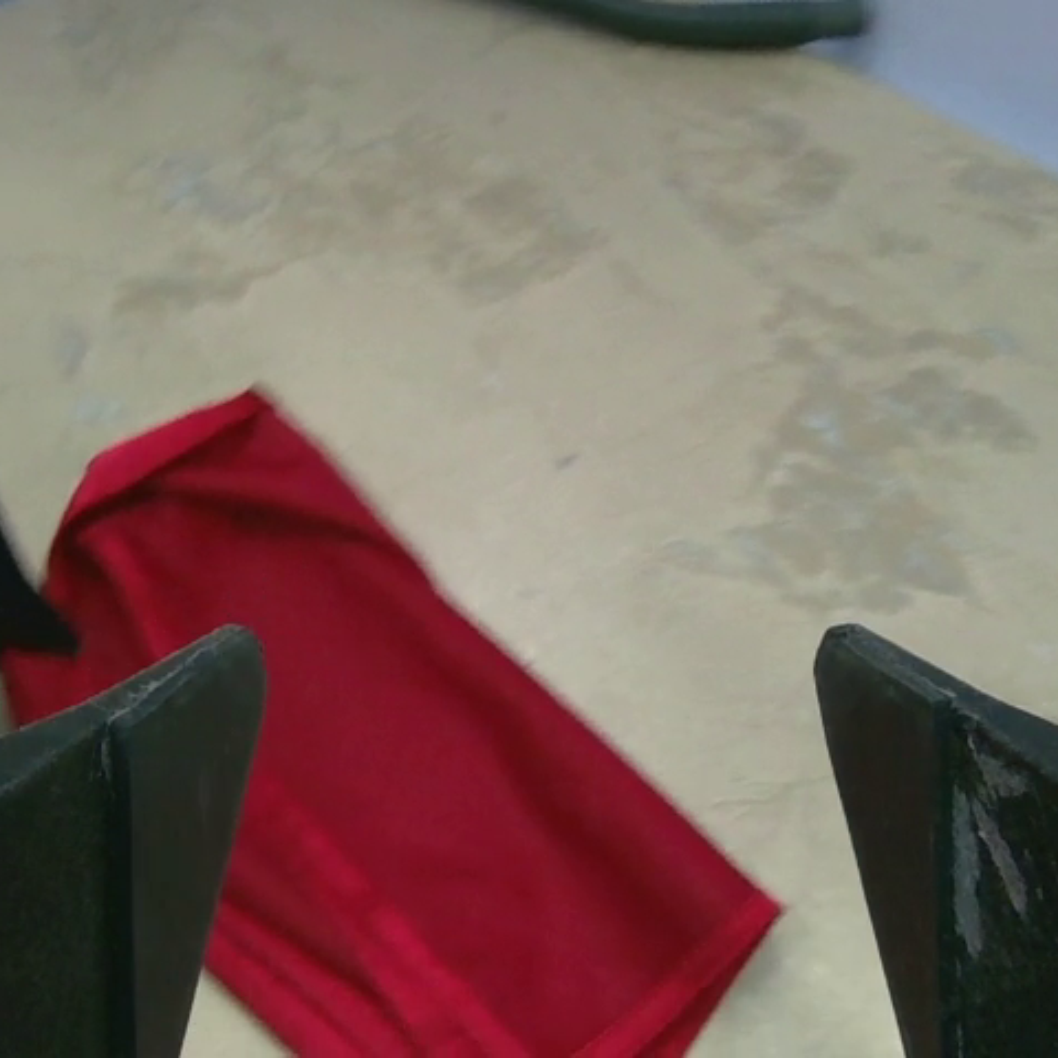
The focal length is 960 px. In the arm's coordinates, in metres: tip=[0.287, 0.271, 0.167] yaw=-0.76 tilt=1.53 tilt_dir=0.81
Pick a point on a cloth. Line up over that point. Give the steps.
Cloth: pixel (481, 904)
Spot straight below the gripper: (530, 920)
Gap right in the image ~ -0.015 m
Gap up in the image ~ 0.004 m
Image right, in the arm's axes = (cos(yaw), sin(yaw)) = (cos(-0.76), sin(-0.76)) = (0.725, -0.689)
Image up, in the arm's axes = (-sin(yaw), cos(yaw)) = (0.689, 0.725)
Move = gap right * image right + gap up * image up = -0.015 * (0.725, -0.689) + 0.004 * (0.689, 0.725) = (-0.008, 0.013) m
New position = tip + move = (0.287, 0.271) + (-0.008, 0.013) = (0.279, 0.284) m
Distance to move = sqrt((-0.008)**2 + 0.013**2) = 0.015 m
Lined up to begin with (within 0.02 m)? 0.015 < 0.02, so yes
